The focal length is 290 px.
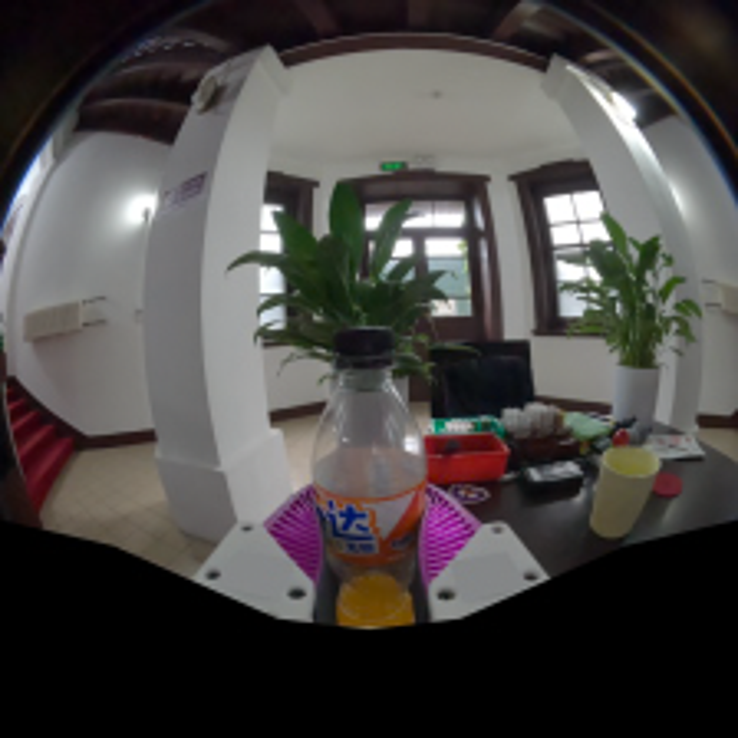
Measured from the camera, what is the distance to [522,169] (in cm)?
278.8

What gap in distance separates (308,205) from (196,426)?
318.5 centimetres

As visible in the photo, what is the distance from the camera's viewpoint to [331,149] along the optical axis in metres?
2.88

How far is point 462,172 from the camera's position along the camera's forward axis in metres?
3.07

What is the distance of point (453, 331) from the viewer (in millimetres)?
3706

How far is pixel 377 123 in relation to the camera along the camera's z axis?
233.7 centimetres

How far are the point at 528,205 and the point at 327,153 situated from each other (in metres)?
2.72

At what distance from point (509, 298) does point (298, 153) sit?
3.30m

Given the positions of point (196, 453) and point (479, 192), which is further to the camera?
point (479, 192)

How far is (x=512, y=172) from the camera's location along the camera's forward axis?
9.639 ft

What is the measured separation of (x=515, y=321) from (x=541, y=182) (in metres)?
2.03

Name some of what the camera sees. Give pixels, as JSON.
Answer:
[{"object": "dark table", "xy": [561, 518]}, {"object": "blue-and-orange label", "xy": [373, 502]}, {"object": "pale yellow-green cup", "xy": [624, 489]}, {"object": "tall green leafy plant", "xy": [347, 281]}]

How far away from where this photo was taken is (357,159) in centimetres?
317.5

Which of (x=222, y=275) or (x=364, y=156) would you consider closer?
(x=222, y=275)

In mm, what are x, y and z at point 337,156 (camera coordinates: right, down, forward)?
(-443, -2819, 3062)

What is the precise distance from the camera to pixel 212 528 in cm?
111.5

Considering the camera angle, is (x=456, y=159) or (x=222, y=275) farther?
(x=456, y=159)

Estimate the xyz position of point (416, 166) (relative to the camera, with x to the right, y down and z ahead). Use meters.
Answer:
(0.615, -2.693, 3.127)
